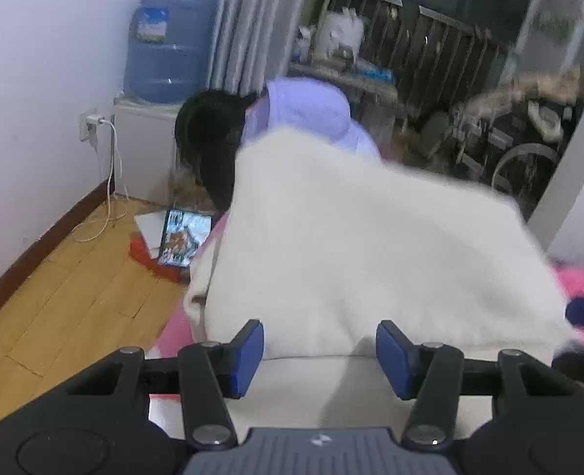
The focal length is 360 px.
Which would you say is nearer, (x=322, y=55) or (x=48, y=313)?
(x=48, y=313)

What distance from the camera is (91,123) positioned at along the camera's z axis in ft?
3.215

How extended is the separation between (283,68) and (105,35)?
660 mm

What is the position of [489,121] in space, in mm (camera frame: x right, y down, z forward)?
(1066, -642, 1710)

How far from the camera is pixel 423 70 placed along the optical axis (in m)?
2.547

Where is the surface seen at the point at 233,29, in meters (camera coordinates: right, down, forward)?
(-0.210, -0.701, 1.080)

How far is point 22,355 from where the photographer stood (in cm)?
67.7

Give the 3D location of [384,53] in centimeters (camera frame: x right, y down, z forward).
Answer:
(70.5, -145.4, 255.0)

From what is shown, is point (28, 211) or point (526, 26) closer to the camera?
point (28, 211)

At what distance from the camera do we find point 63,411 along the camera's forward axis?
5.8cm

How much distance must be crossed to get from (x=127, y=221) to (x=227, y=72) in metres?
0.619

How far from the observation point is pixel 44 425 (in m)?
0.053

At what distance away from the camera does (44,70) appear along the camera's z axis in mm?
692

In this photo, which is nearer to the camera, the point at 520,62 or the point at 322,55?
the point at 322,55

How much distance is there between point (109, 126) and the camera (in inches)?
41.89

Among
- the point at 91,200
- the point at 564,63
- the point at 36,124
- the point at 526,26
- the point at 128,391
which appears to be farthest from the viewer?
the point at 526,26

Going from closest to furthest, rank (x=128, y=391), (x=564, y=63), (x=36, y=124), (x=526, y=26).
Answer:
1. (x=128, y=391)
2. (x=36, y=124)
3. (x=564, y=63)
4. (x=526, y=26)

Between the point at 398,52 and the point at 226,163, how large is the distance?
2381 mm

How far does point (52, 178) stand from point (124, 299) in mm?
424

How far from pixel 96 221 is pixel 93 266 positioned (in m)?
0.225

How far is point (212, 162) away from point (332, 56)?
4.026 ft

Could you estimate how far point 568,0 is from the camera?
5.213 feet

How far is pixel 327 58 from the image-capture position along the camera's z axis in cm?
168.9
